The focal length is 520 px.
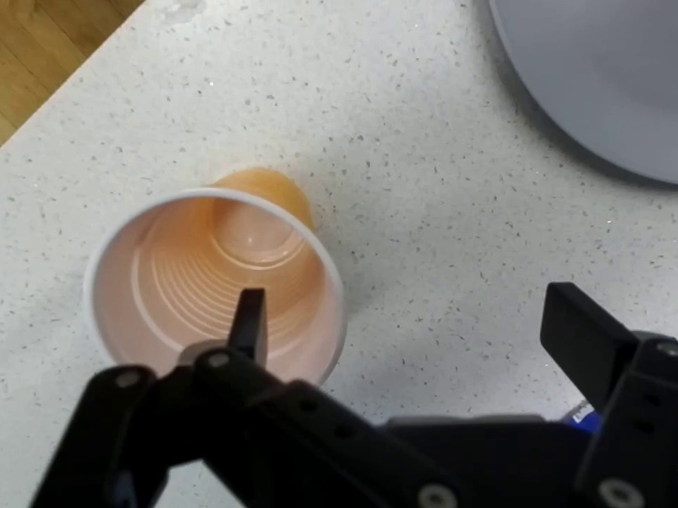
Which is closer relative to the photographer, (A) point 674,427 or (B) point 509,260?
(A) point 674,427

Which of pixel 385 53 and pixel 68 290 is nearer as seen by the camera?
pixel 385 53

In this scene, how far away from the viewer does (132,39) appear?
25.4 centimetres

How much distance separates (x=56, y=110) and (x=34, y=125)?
1.6 centimetres

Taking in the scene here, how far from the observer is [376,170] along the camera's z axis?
11.06 inches

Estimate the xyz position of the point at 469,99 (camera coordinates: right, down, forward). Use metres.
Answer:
(0.067, -0.080, 0.269)

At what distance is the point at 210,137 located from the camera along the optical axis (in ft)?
0.893

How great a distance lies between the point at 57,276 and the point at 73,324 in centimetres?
3.3

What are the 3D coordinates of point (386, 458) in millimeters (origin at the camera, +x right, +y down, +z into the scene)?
(7, 31, 78)

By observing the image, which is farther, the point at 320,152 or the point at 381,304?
the point at 381,304

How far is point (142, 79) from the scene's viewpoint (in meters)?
0.261

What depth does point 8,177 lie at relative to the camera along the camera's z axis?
277 mm

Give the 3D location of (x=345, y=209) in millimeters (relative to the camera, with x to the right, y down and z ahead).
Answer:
(3, -25, 288)

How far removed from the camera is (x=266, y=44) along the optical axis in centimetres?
25.6

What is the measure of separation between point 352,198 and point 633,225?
0.512 feet

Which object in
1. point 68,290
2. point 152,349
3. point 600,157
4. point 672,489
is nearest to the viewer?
point 672,489

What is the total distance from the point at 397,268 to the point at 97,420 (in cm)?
22.6

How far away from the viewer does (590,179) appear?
286mm

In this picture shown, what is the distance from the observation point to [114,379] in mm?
103

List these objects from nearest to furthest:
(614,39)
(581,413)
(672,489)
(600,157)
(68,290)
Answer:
(672,489) → (614,39) → (600,157) → (68,290) → (581,413)

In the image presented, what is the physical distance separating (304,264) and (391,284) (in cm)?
5.6

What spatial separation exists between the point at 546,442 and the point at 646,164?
0.230m

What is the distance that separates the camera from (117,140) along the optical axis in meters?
0.271
